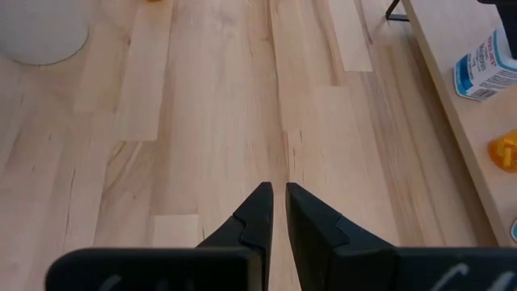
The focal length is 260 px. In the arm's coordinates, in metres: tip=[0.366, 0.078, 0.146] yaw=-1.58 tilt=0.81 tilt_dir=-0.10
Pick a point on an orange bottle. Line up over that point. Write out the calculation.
Orange bottle: at (503, 145)
Spot straight below the gripper: (251, 239)
Error right in the picture ≈ 0.250 m
Error up in the picture ≈ 0.087 m
Picture right, in the arm's axes = (cos(yaw), sin(yaw)) = (cos(-1.58), sin(-1.58)) = (-0.009, -1.000)
Picture up, in the arm's axes = (-sin(yaw), cos(yaw)) = (1.000, -0.009)
Move = error right · picture right + error up · picture up = 0.250 · (-0.009, -1.000) + 0.087 · (1.000, -0.009) = (0.085, -0.251) m
New position = tip + move = (0.366, 0.078) + (0.085, -0.251) = (0.451, -0.173) m
Length of the move = √(0.085² + (-0.251)²) = 0.265 m
Already lined up (within 0.02 m)? 0.265 ≥ 0.02, so no
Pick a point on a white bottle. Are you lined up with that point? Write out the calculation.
White bottle: at (485, 69)
Spot straight below the gripper: (251, 239)
Error right in the picture ≈ 0.230 m
Error up in the picture ≈ 0.156 m
Picture right, in the arm's axes = (cos(yaw), sin(yaw)) = (cos(-1.58), sin(-1.58)) = (-0.009, -1.000)
Picture up, in the arm's axes = (-sin(yaw), cos(yaw)) = (1.000, -0.009)
Move = error right · picture right + error up · picture up = 0.230 · (-0.009, -1.000) + 0.156 · (1.000, -0.009) = (0.154, -0.231) m
New position = tip + move = (0.366, 0.078) + (0.154, -0.231) = (0.520, -0.153) m
Length of the move = √(0.154² + (-0.231)²) = 0.278 m
Lined up (within 0.02 m)? 0.278 ≥ 0.02, so no
